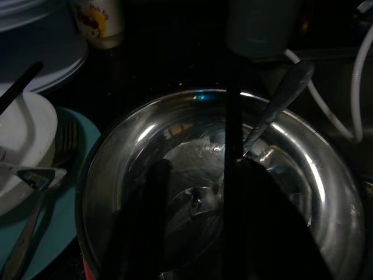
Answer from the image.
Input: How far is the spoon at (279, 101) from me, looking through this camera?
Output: It's about 18.4 centimetres away.
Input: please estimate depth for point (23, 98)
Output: It's roughly 24.8 centimetres from the lens.
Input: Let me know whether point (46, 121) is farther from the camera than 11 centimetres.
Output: yep
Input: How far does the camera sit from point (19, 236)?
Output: It's 19.2 centimetres away.
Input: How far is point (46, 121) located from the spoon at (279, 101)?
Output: Just about 21.2 centimetres.
